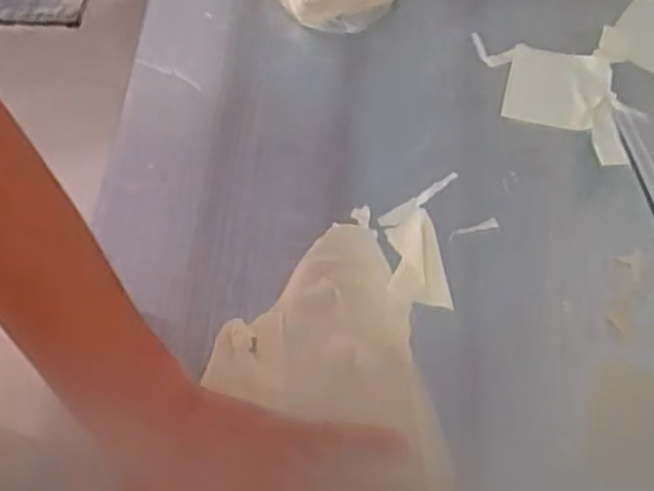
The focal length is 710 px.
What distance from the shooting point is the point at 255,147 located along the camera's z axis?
58.6 centimetres

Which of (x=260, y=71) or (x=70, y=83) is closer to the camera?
(x=260, y=71)

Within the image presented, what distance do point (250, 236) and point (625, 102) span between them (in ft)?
1.054

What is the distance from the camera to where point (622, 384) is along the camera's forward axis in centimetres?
48.1

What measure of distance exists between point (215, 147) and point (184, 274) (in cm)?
11.8

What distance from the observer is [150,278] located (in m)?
0.533

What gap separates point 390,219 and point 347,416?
154 mm

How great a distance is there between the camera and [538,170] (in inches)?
21.94

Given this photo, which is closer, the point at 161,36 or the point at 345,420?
the point at 345,420

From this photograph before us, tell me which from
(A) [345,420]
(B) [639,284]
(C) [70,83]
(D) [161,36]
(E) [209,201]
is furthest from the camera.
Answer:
(C) [70,83]

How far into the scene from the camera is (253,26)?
644mm

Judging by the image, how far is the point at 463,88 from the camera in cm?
59.3

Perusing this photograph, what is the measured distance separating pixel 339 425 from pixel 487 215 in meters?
0.198

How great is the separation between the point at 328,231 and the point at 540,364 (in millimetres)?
180

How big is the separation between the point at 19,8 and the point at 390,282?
155.9 centimetres

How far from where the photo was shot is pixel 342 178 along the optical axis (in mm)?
560

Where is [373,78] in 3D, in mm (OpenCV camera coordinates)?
(39, -140, 599)

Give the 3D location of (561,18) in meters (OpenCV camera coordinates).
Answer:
(0.202, -0.196, 0.614)

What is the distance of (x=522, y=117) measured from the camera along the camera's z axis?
1.909 ft

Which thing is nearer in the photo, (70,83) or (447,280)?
(447,280)

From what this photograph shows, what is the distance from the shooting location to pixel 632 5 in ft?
2.051

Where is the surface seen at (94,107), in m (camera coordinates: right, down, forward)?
(-0.572, -0.339, 1.765)

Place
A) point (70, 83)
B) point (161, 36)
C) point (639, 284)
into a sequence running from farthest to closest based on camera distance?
1. point (70, 83)
2. point (161, 36)
3. point (639, 284)
